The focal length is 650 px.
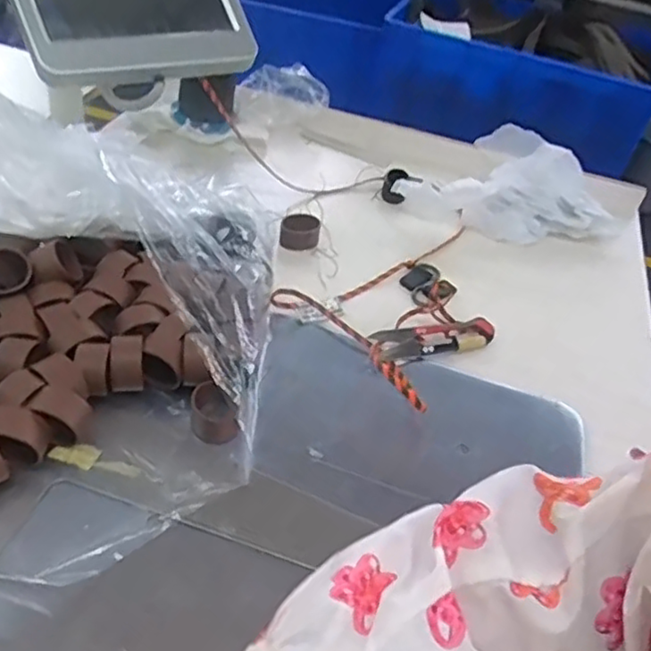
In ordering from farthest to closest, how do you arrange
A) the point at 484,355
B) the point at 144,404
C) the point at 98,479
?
the point at 484,355 > the point at 144,404 > the point at 98,479

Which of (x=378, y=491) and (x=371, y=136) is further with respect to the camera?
(x=371, y=136)

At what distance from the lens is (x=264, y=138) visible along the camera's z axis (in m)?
0.661

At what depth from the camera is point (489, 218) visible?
1.928 ft

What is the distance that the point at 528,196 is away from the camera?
0.593m

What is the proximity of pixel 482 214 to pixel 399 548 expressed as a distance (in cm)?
38.6

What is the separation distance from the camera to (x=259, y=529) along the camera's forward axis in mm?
337

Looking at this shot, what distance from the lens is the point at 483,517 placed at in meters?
0.266

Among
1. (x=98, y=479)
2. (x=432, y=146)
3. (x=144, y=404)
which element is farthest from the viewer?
(x=432, y=146)

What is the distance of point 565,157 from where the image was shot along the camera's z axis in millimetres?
597

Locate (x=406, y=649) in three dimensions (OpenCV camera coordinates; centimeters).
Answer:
(2.8, 11.3, 22.1)

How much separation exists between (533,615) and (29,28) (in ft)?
1.357

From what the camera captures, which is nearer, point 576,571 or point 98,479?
point 576,571

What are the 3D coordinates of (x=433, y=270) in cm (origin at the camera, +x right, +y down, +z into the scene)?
(9.1, -4.6, 54.5)

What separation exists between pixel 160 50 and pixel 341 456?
0.937 ft

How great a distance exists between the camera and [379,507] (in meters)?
0.362

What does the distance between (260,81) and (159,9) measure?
0.885ft

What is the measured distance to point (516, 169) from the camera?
621mm

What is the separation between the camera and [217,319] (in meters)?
0.393

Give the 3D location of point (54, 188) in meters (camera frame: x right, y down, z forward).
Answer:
(-0.173, -0.087, 0.416)

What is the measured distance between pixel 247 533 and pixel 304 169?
40.3cm

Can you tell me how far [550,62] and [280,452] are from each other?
5.899ft
